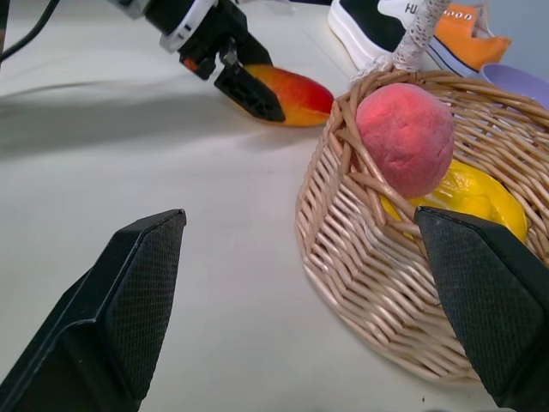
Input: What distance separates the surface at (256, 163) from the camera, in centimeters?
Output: Estimated at 29.6cm.
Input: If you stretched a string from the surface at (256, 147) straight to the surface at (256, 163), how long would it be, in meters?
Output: About 0.022m.
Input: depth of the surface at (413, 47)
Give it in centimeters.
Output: The depth is 24.9cm.
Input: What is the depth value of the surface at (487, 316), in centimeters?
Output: Its depth is about 6.9cm.
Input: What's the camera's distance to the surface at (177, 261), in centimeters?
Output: The surface at (177, 261) sits about 9.6cm away.
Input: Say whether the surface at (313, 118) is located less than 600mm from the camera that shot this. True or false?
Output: True.
